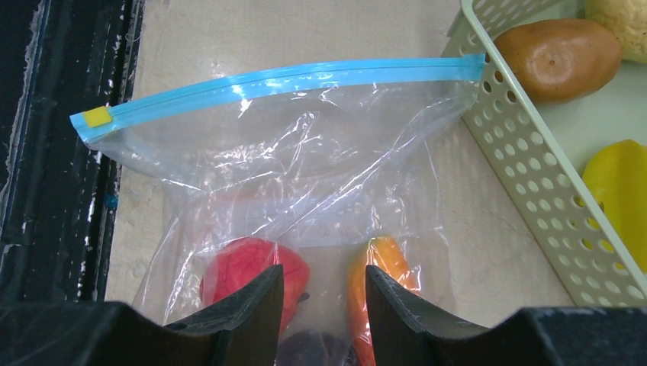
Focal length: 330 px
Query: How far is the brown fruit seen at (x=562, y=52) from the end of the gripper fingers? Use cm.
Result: 21.9
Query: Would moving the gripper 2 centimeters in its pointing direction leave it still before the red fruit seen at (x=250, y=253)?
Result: Yes
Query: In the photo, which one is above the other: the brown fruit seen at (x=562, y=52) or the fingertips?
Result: The brown fruit seen at (x=562, y=52)
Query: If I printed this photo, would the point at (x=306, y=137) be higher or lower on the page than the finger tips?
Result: Higher
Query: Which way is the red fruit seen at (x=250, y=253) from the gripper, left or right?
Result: left
